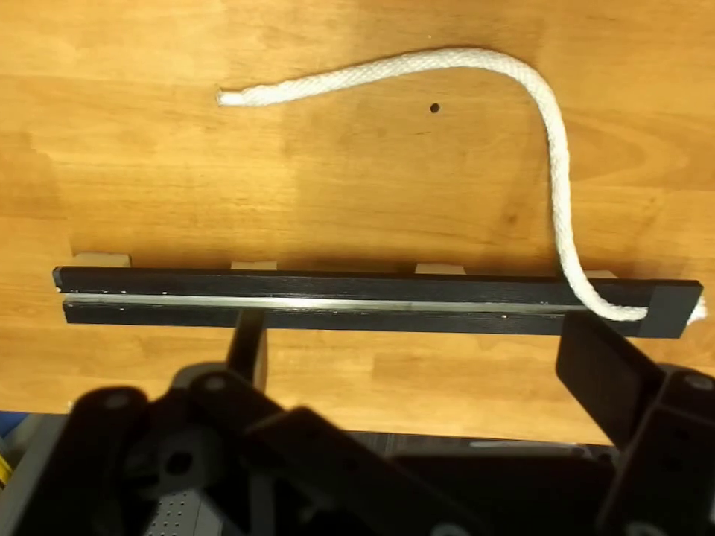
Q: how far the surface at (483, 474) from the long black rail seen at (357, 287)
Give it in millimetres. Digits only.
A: 480
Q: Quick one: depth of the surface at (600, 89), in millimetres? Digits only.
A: 534
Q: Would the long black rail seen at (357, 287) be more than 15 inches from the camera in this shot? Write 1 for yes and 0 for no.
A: 1
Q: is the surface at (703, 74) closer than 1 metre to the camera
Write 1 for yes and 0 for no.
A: 1
